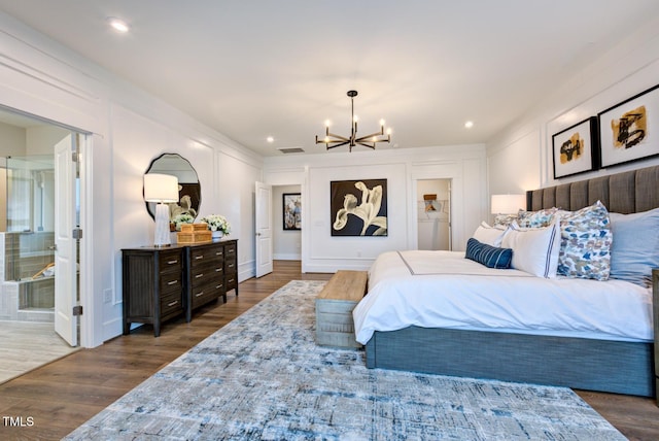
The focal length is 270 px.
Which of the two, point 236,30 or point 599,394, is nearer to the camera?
point 599,394

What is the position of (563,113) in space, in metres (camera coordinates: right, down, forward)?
(2.68, -1.22, 3.14)

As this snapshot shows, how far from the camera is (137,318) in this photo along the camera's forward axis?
2.80 metres

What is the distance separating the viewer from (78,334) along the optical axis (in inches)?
102

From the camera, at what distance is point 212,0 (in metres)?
1.85

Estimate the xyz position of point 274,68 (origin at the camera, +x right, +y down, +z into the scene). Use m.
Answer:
(-0.54, -1.49, 2.70)

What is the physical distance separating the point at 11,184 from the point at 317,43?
4.37 meters

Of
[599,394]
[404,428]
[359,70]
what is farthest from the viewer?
[359,70]

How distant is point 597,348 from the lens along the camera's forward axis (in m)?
1.75

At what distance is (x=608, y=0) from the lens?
6.23 ft

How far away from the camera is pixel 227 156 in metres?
4.94

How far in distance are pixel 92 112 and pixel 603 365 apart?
4511mm

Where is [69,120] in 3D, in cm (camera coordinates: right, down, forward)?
(-226, -87, 238)

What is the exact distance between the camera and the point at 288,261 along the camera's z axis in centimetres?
810

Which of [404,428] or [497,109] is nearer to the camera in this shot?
[404,428]

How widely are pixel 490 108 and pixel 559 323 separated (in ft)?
10.1

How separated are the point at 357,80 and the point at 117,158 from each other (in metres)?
2.65

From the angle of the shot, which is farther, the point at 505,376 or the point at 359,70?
the point at 359,70

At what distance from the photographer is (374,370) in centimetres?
205

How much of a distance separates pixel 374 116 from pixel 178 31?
258cm

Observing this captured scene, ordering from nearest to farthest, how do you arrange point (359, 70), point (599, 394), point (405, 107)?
1. point (599, 394)
2. point (359, 70)
3. point (405, 107)

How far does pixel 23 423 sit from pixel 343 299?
2072 mm

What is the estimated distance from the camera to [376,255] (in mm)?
5953
